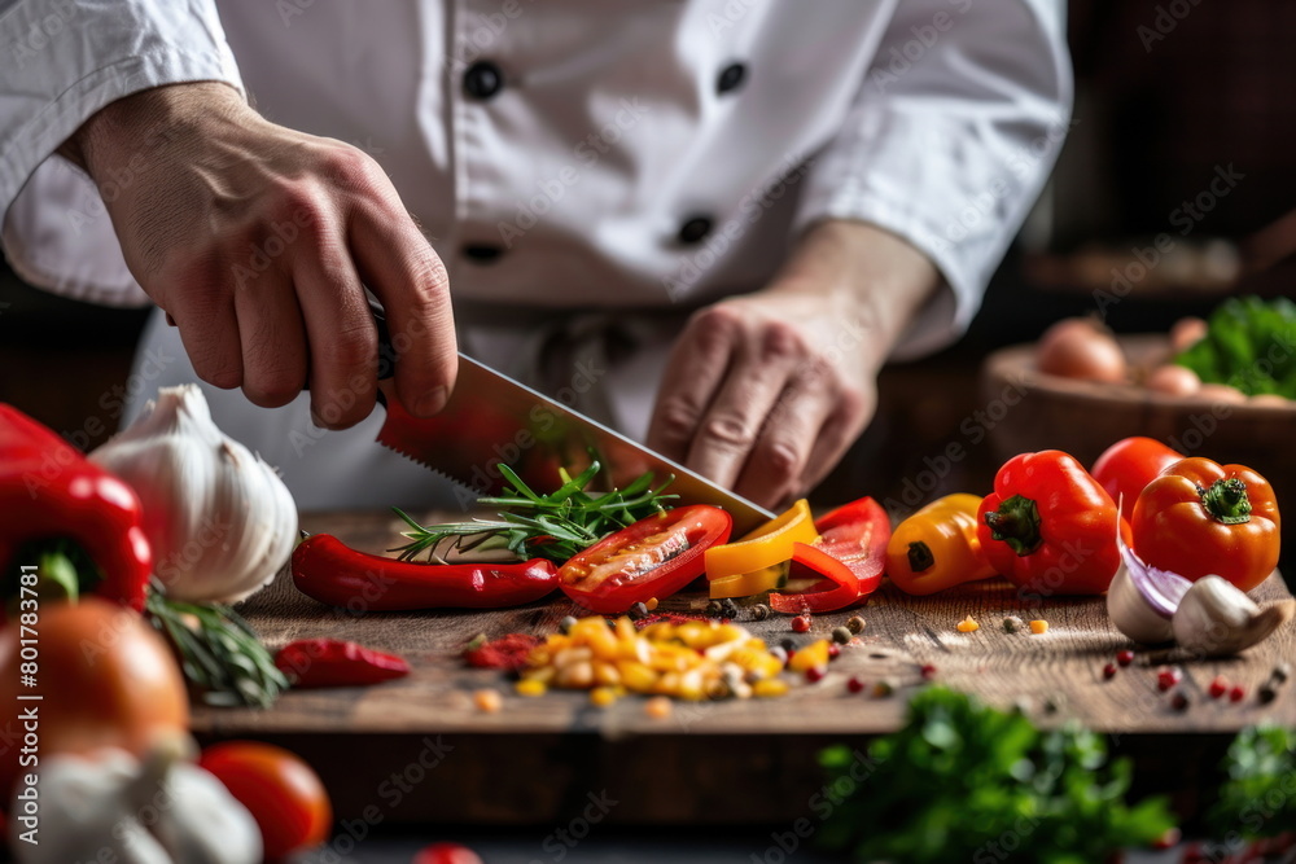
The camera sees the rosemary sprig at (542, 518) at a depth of 83.5 centimeters.
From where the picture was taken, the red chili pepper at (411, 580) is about 79.5 centimeters away.
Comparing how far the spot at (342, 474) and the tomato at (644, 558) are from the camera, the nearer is the tomato at (644, 558).
